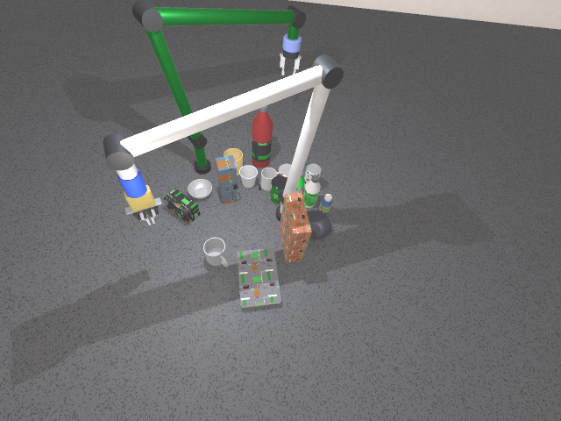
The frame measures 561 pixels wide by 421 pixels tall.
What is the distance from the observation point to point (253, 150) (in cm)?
128.5

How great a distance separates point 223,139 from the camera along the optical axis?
144.4 centimetres

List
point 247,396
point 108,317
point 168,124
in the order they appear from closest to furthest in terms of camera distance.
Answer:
1. point 168,124
2. point 247,396
3. point 108,317

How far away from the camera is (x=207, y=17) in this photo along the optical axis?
0.843 metres

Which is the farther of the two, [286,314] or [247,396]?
[286,314]

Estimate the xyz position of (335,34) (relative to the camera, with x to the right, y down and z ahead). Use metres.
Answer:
(0.431, -1.381, 2.222)

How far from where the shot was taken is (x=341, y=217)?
1.239m

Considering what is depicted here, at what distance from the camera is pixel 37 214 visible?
1113 millimetres

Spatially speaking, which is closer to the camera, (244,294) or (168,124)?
(168,124)

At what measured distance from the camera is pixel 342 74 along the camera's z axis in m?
0.697

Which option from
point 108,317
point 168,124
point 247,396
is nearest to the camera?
point 168,124

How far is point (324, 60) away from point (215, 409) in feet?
3.253

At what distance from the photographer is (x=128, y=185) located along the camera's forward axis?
0.698 meters

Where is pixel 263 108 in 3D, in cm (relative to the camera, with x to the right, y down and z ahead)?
(-6.8, -40.5, 112.0)

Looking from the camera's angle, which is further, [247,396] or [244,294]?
[244,294]

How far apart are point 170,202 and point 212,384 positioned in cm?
65.5

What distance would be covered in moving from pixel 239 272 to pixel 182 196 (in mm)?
384

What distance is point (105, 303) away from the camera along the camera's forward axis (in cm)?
95.0

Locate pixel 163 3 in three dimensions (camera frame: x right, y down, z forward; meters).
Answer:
(-0.932, -1.644, 2.252)

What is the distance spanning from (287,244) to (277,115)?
86.8 cm

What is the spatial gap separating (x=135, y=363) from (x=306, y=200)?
830 mm

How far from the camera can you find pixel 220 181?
109.4cm

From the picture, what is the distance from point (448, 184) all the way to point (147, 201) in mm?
1362
